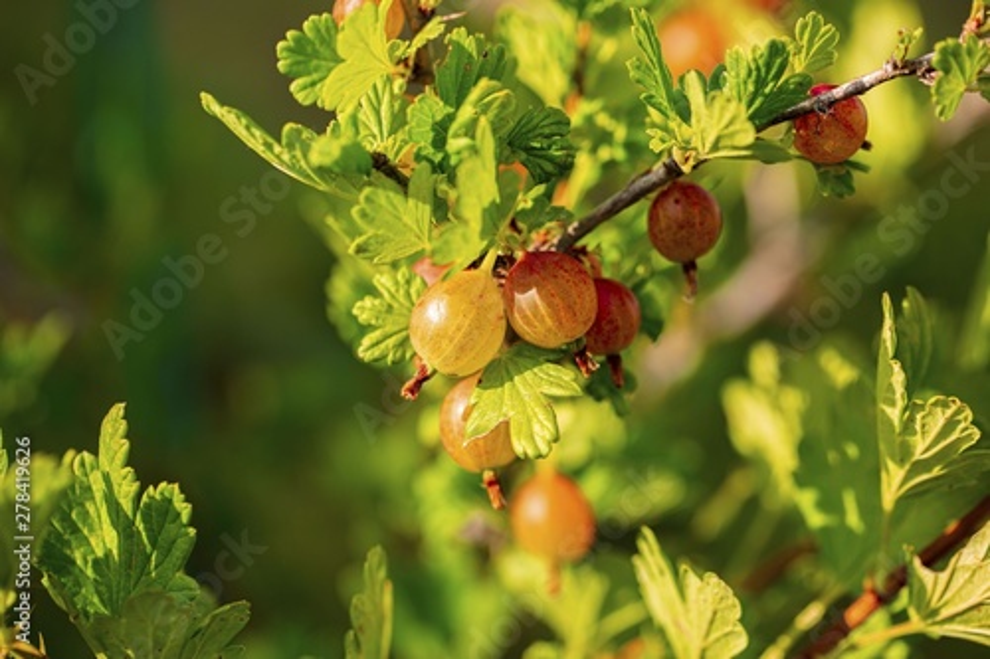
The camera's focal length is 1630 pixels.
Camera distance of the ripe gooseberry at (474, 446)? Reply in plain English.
I'd estimate 10.2 inches.
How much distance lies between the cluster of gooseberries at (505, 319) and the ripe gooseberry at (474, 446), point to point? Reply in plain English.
It comes to 0.8 inches.
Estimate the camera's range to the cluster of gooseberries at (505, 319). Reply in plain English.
Roughly 10.0 inches from the viewpoint.
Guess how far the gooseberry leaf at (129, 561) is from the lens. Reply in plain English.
I'd estimate 10.2 inches.
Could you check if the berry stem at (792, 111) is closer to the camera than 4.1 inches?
no
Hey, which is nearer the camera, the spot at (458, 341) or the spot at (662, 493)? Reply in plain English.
That would be the spot at (458, 341).
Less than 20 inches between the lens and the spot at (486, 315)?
yes
